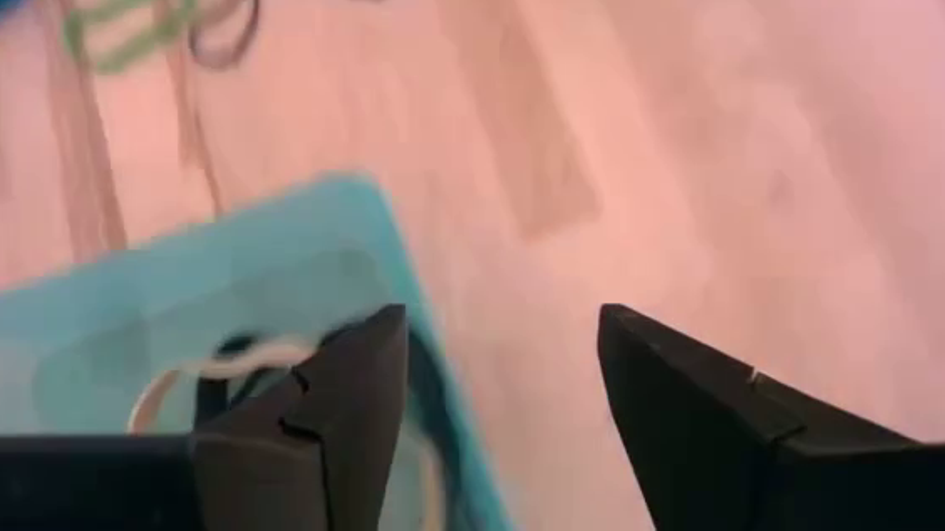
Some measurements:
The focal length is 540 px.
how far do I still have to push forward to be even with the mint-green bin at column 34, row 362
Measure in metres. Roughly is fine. 0.11 m.
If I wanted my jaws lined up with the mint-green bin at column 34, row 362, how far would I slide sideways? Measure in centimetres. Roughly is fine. Left by 20 cm.
